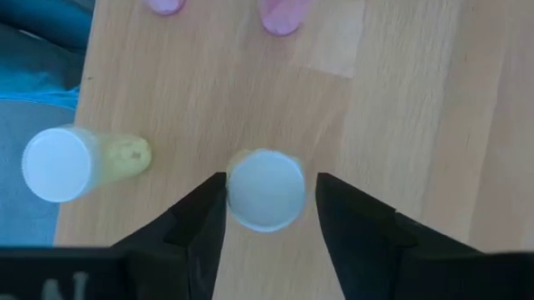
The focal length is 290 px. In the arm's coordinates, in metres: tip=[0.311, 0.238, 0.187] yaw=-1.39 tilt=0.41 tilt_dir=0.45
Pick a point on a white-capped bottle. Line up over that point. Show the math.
White-capped bottle: at (266, 190)
Spot straight below the gripper: (271, 183)
Error right in the image ≈ -0.001 m
Error up in the image ≈ 0.000 m
Image right, in the arm's axes = (cos(yaw), sin(yaw)) = (cos(-1.39), sin(-1.39)) = (0.180, -0.984)
Image up, in the arm's axes = (-sin(yaw), cos(yaw)) = (0.984, 0.180)
Move = error right × image right + error up × image up = -0.001 × (0.180, -0.984) + 0.000 × (0.984, 0.180) = (0.000, 0.001) m
New position = tip + move = (0.311, 0.238) + (0.000, 0.001) = (0.311, 0.239) m
Length of the move = √(0.000² + 0.001²) = 0.001 m
Lined up before the move (within 0.02 m)? 0.001 < 0.02, so yes
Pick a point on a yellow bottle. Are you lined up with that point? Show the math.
Yellow bottle: at (70, 163)
Spot straight below the gripper: (271, 183)
Error right in the image ≈ -0.068 m
Error up in the image ≈ 0.007 m
Image right, in the arm's axes = (cos(yaw), sin(yaw)) = (cos(-1.39), sin(-1.39)) = (0.180, -0.984)
Image up, in the arm's axes = (-sin(yaw), cos(yaw)) = (0.984, 0.180)
Move = error right × image right + error up × image up = -0.068 × (0.180, -0.984) + 0.007 × (0.984, 0.180) = (-0.005, 0.068) m
New position = tip + move = (0.311, 0.238) + (-0.005, 0.068) = (0.306, 0.306) m
Length of the move = √((-0.005)² + 0.068²) = 0.068 m
Lined up (within 0.02 m)? 0.068 ≥ 0.02, so no
